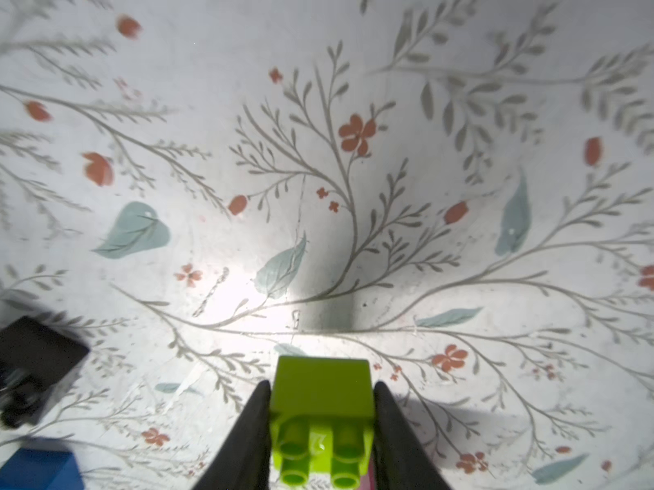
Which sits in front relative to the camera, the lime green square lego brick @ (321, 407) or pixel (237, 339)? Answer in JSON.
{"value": "lime green square lego brick @ (321, 407)"}
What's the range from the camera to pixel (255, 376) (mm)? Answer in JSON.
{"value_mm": 138}
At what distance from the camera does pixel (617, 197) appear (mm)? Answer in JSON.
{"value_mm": 105}
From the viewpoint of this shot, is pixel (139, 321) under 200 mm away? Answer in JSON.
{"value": true}
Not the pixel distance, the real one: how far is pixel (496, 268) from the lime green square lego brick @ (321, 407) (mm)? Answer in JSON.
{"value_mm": 88}
